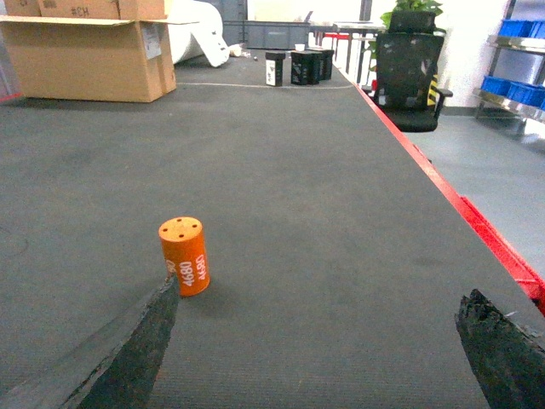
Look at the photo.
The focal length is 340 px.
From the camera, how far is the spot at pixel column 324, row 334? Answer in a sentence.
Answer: Relative to the camera, the spot at pixel column 324, row 334 sits at a depth of 35.0 cm.
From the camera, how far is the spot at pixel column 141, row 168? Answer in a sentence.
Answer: Relative to the camera, the spot at pixel column 141, row 168 sits at a depth of 70.2 cm.
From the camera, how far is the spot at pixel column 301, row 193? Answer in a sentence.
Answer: Relative to the camera, the spot at pixel column 301, row 193 sits at a depth of 61.9 cm.
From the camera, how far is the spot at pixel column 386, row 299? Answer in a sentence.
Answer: Relative to the camera, the spot at pixel column 386, row 299 sits at a depth of 39.4 cm.
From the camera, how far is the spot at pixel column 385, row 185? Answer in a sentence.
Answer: Relative to the camera, the spot at pixel column 385, row 185 sits at a depth of 66.3 cm.
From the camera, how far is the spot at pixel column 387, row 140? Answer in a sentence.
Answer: Relative to the camera, the spot at pixel column 387, row 140 sits at a depth of 90.0 cm.
